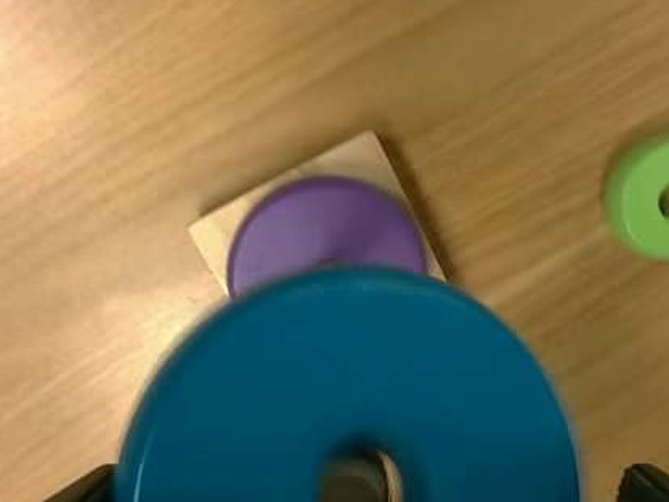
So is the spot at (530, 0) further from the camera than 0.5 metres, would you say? No
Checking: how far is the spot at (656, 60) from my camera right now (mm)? Looking through the camera, the spot at (656, 60) is about 267 millimetres away.
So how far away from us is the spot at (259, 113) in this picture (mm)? The spot at (259, 113) has a depth from the camera of 268 millimetres.
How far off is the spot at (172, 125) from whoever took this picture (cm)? In this image, the depth of the spot at (172, 125) is roughly 27 centimetres.
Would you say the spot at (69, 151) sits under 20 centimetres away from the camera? No
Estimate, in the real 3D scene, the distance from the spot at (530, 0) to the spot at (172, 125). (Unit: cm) The spot at (530, 0) and the spot at (172, 125) sit about 16 centimetres from each other.
